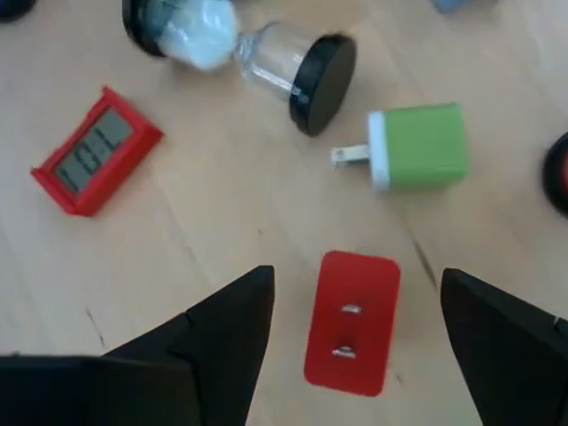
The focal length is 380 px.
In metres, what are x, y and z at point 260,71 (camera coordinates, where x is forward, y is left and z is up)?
(0.171, 0.010, 0.062)

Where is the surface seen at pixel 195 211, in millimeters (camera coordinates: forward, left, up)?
(204, 45, 1)

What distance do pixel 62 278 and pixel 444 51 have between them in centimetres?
23.3

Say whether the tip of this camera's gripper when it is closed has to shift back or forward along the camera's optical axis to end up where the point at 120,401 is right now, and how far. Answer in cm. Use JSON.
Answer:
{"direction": "back", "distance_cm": 6.6}

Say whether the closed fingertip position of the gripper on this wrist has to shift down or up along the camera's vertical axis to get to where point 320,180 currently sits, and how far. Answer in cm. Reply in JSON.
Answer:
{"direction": "up", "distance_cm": 3.6}

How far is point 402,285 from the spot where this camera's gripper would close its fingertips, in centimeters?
7.7

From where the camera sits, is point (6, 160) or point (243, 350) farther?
point (6, 160)

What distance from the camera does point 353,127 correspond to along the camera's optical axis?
0.190m

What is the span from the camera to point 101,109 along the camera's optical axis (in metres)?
0.210

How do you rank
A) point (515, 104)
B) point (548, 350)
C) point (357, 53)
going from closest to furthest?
point (548, 350), point (515, 104), point (357, 53)

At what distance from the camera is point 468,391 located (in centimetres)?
16.3

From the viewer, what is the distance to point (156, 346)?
0.064m

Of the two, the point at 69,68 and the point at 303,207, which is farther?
the point at 69,68

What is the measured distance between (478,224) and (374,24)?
0.114 m

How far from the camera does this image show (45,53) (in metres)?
0.239

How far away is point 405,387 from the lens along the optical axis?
16.9cm

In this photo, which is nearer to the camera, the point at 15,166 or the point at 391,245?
the point at 391,245

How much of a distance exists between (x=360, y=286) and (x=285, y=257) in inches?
2.69

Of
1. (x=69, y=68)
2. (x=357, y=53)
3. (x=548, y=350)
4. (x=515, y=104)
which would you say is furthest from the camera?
(x=69, y=68)

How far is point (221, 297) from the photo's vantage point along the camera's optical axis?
84mm

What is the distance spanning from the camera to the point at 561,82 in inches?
6.64

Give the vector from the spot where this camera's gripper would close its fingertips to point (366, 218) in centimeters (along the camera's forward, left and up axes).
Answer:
(7.5, -1.9, 1.8)

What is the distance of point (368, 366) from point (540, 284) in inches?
3.81

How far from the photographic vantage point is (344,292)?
0.127 m

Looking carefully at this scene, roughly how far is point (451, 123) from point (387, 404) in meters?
0.127

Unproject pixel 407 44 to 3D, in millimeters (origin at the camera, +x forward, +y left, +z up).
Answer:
(189, -63, 85)

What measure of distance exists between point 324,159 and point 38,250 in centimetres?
16.6
